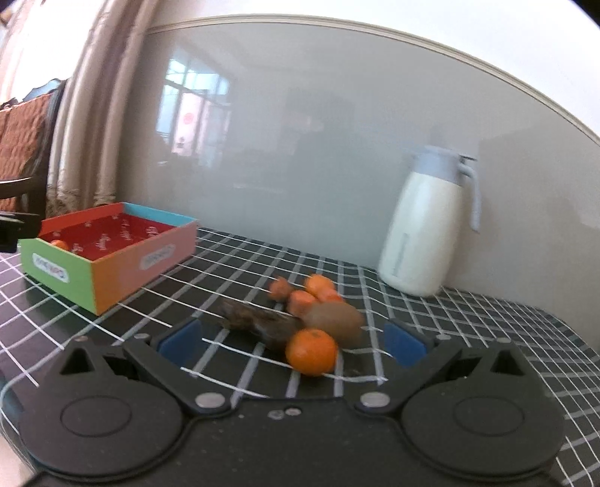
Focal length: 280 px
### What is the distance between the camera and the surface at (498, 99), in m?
0.432 meters

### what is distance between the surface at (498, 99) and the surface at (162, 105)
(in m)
0.804 meters

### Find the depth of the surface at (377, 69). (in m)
0.475 meters

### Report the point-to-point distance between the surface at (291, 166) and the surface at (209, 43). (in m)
0.392 meters

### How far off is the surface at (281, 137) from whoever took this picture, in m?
0.545 meters

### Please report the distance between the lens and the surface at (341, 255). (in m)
0.576 meters

